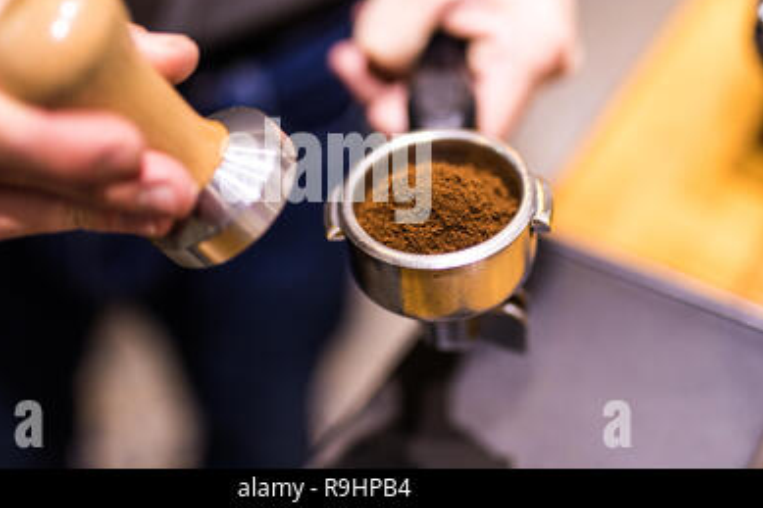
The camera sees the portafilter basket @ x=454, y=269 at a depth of 16.2 in.
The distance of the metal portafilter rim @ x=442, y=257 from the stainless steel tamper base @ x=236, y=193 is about 3.0 in.
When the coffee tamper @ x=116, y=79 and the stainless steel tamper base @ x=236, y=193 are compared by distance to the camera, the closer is the coffee tamper.
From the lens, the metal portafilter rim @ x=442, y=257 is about 16.2 in away.
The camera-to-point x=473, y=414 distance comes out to 22.6 in.
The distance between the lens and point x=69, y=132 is 14.7 in.
